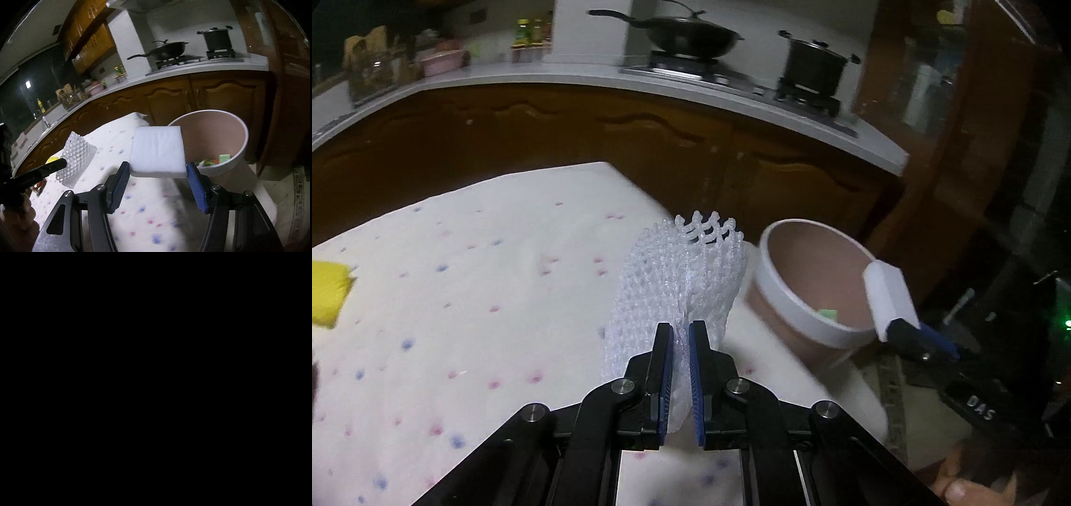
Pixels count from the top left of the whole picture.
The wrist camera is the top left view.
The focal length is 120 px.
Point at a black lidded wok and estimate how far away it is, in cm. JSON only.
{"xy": [168, 50], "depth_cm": 76.8}
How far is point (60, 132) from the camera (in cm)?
110.4
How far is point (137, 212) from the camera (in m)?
0.166
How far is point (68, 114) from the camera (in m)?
1.178
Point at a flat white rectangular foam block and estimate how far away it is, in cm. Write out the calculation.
Location: (157, 151)
Edge pixels: (130, 152), (184, 152)
Apparent size = 184 - 130 = 54 px
Physical size ≈ 5.8 cm
Depth = focal length × physical size / apparent size = 120 × 5.8 / 54 = 12.9 cm
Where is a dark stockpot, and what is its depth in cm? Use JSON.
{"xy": [218, 39], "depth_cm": 54.6}
